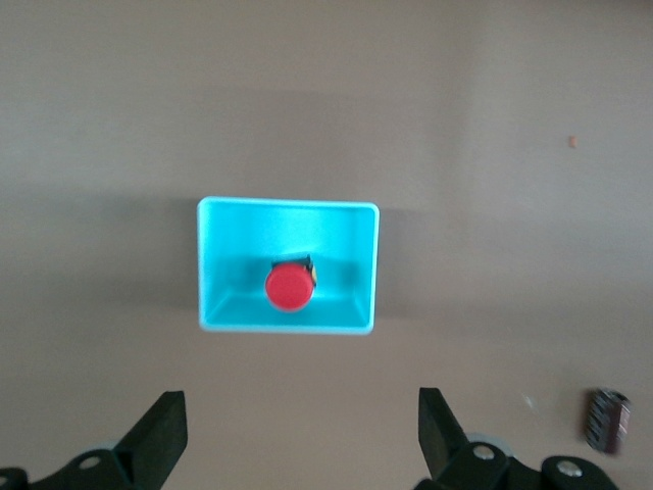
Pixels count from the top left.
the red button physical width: 37mm
